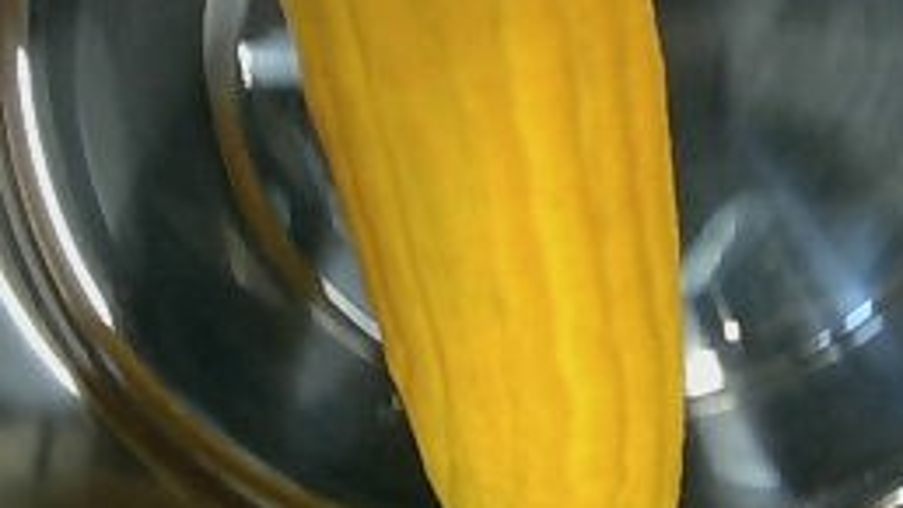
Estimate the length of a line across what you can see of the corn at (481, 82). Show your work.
True span ≈ 4.6 cm
Opposite edges: (316, 119), (657, 43)
Apparent span = √((657 − 316)² + (119 − 43)²) = 349 px
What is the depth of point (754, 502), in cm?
28.5
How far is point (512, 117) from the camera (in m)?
0.205
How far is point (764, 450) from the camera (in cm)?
28.8
